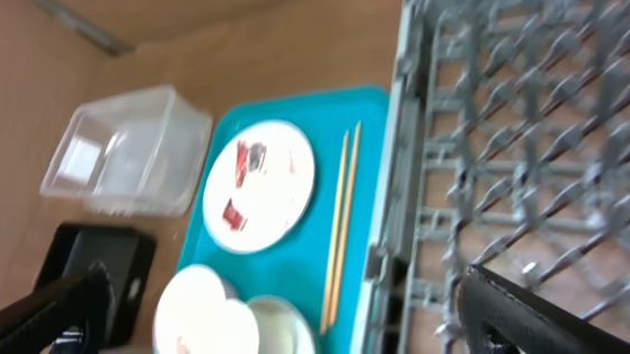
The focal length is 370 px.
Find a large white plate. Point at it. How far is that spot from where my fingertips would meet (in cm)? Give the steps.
Where the fingertips would meet: at (282, 283), depth ≈ 9.5 cm
Large white plate: at (269, 200), depth ≈ 49.7 cm
Ahead = object depth − fingertip depth = 49.7 − 9.5 = 40.2 cm
Right of the fingertips ≈ -1.7 cm
Down from the fingertips ≈ 3.4 cm
Distance = √(ahead² + right² + down²) = √(40.2² + (-1.7)² + 3.4²) = 40.4 cm
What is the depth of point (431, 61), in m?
0.44
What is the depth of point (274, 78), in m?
0.61
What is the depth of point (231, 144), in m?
0.57
